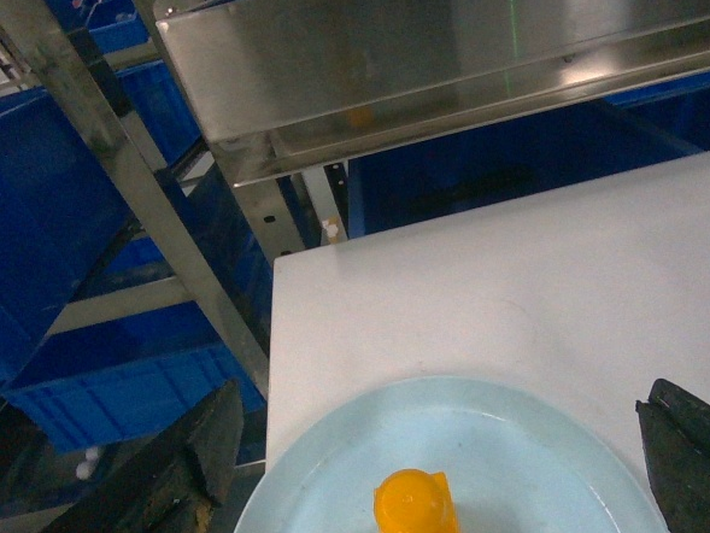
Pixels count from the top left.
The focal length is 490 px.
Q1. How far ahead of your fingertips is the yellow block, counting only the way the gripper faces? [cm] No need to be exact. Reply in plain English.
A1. 3 cm forward.

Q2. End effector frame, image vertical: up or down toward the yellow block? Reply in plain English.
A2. Looks like down.

